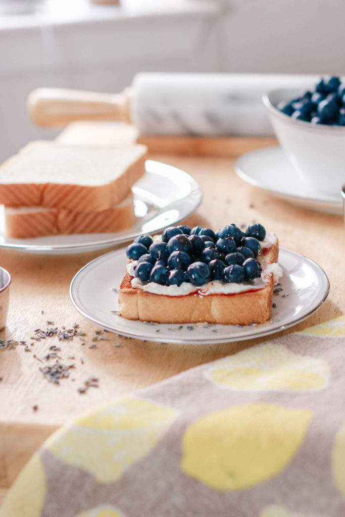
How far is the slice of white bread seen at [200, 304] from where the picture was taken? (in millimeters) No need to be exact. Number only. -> 615
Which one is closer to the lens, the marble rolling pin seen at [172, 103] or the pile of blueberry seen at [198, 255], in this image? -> pile of blueberry
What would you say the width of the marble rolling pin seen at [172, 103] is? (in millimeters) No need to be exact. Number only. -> 72
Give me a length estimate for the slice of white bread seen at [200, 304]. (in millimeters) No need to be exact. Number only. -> 105
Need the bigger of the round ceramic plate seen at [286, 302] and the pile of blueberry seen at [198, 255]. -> round ceramic plate
